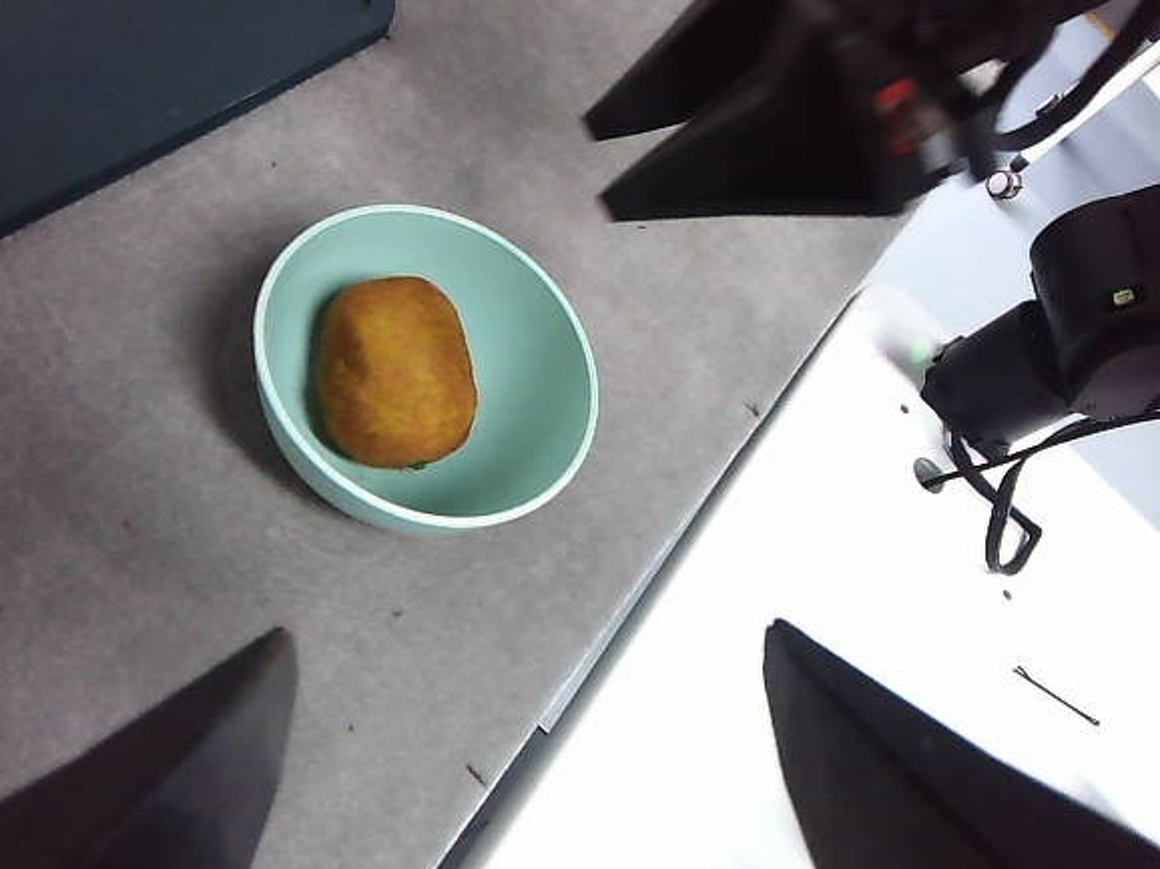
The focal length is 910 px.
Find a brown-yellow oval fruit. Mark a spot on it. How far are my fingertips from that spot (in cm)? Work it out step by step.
Where the fingertips would meet: at (540, 649), depth ~ 12.3 cm
Brown-yellow oval fruit: at (394, 368), depth ~ 30.5 cm
Forward = object depth - fingertip depth = 30.5 - 12.3 = 18.2 cm
Right of the fingertips ~ -4.8 cm
Down from the fingertips ~ -5.1 cm
Distance = sqrt(forward**2 + right**2 + down**2) = sqrt(18.2**2 + (-4.8)**2 + (-5.1)**2) = 19.5 cm
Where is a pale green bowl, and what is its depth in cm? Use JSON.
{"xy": [524, 450], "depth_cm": 33.8}
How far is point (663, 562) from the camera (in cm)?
39.1
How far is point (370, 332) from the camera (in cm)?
30.7
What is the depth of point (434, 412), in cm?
31.0
